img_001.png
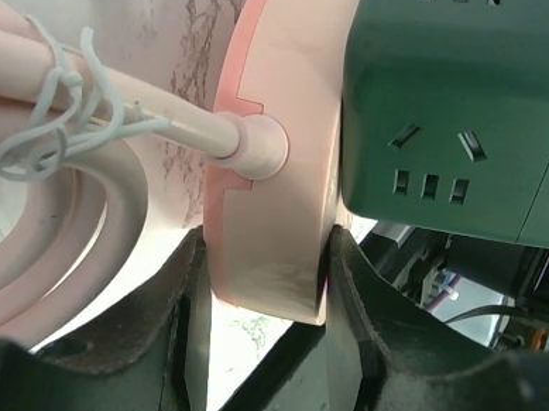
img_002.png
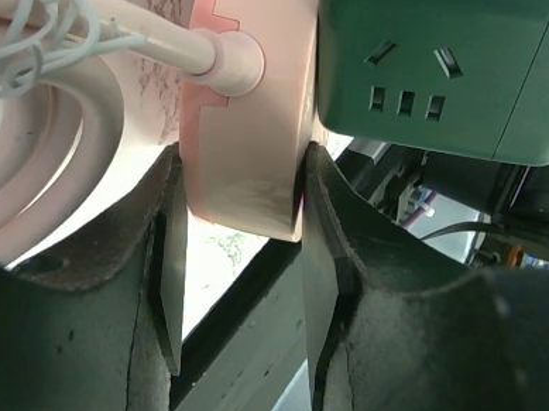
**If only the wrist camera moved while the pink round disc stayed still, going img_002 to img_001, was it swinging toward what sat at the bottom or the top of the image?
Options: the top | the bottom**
the top

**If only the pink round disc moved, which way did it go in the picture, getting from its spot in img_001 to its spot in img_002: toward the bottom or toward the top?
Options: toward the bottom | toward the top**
toward the top

